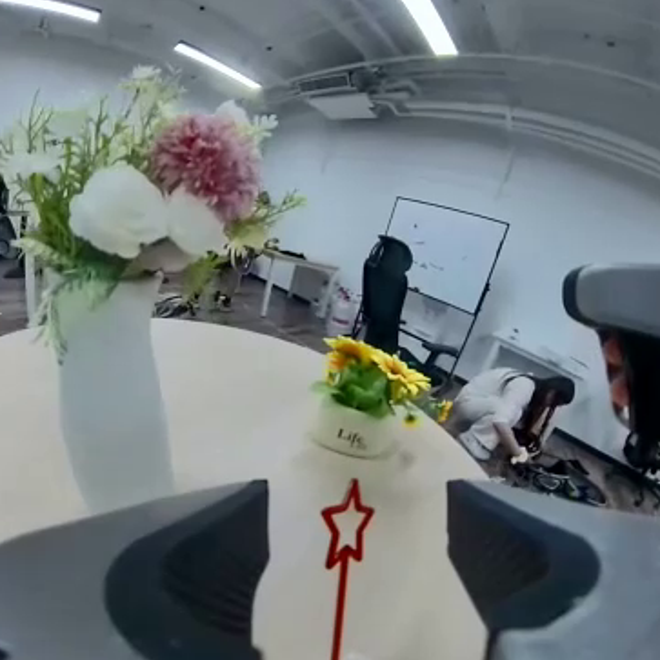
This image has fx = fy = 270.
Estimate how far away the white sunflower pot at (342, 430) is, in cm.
41.5
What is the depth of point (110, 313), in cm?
13.5
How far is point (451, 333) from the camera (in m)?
2.75
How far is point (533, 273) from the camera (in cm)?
242.8
